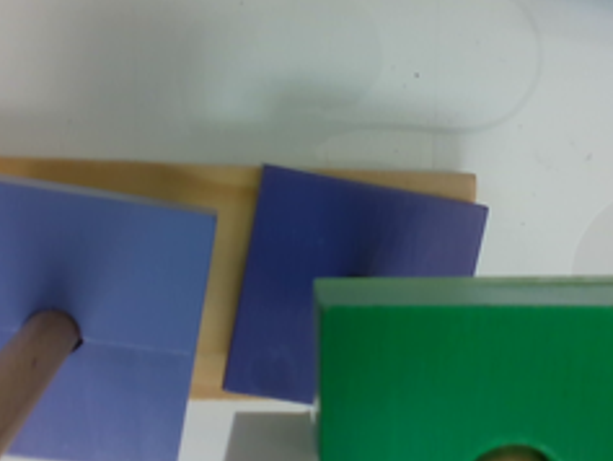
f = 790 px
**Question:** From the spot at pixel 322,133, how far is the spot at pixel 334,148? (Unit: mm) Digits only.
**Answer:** 8

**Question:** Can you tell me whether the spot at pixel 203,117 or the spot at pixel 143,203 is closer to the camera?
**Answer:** spot at pixel 143,203

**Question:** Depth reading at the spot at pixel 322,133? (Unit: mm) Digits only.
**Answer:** 298

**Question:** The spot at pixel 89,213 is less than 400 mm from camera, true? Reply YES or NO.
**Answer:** YES

